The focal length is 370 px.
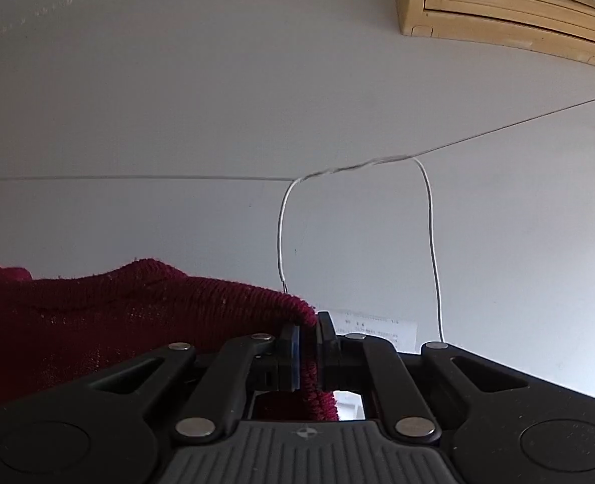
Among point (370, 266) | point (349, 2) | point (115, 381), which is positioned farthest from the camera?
point (349, 2)

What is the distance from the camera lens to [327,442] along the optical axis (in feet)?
0.180

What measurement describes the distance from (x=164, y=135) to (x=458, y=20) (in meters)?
0.884

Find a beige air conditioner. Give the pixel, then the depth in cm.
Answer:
(511, 5), 77.6 cm

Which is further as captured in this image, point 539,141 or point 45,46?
point 45,46

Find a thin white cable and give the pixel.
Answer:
(432, 247)

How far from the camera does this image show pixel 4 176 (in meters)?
0.949

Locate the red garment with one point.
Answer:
(53, 332)

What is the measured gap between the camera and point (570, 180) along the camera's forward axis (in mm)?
784

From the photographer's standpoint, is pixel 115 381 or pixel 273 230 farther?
pixel 273 230

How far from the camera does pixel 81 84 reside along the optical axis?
1.002 metres

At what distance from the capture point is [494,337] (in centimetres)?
72.7

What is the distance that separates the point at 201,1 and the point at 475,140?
3.174ft

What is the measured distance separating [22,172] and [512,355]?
1453 millimetres

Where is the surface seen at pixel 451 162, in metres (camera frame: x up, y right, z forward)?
(0.190, 0.367, 0.831)

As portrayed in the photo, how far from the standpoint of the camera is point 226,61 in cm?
96.2

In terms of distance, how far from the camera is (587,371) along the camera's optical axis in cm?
67.0

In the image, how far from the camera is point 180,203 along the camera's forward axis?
0.866 metres

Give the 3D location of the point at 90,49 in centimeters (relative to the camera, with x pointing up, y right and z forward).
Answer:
(67.0, -73.5, 104.2)

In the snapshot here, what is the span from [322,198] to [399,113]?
30.0 centimetres
